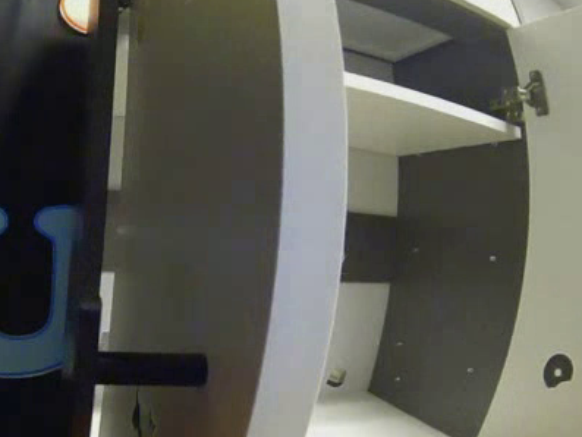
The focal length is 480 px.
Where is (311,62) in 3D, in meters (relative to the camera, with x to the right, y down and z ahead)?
(0.006, -0.033, 0.086)

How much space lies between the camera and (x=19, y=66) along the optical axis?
0.198m

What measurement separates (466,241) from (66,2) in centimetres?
24.6

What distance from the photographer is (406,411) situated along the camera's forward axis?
22.7 cm

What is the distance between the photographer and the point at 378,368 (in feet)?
0.838

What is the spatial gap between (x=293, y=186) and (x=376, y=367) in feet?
0.675

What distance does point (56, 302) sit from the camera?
0.207m

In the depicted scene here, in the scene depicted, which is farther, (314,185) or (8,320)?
(8,320)

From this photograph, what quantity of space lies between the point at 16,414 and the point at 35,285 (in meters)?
0.082

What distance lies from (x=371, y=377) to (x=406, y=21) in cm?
20.6

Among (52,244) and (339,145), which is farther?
(52,244)

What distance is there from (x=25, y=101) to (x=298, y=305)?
193 mm

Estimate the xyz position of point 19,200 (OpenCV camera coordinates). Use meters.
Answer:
(-0.128, -0.011, 0.197)

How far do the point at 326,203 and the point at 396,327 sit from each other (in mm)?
185

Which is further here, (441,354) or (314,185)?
(441,354)

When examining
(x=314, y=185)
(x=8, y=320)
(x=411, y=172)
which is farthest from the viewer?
(x=411, y=172)

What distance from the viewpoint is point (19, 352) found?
19.5 centimetres

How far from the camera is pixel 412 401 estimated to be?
0.225 m

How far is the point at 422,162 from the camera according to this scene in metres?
0.245

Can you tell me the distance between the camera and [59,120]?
0.210 meters

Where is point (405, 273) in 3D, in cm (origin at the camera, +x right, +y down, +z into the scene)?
(6.4, 3.1, 25.1)

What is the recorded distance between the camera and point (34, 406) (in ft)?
0.650

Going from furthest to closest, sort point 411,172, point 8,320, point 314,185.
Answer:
point 411,172
point 8,320
point 314,185
